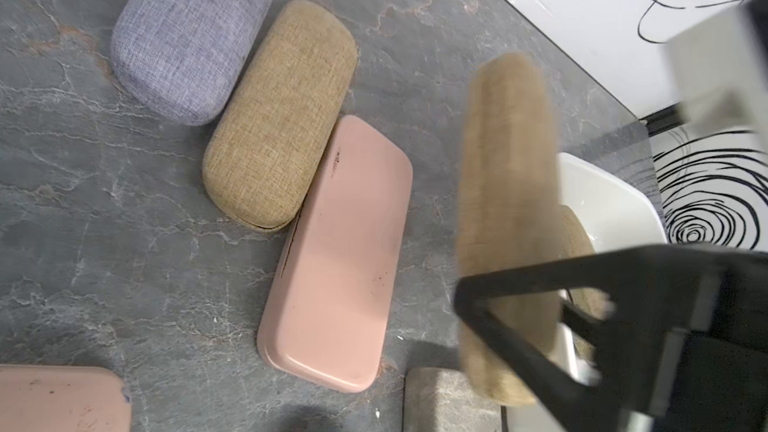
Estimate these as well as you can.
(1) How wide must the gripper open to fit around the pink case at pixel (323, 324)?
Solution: 0.072 m
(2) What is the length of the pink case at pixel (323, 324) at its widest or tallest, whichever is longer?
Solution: 0.161 m
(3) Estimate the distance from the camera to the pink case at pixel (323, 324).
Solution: 0.217 m
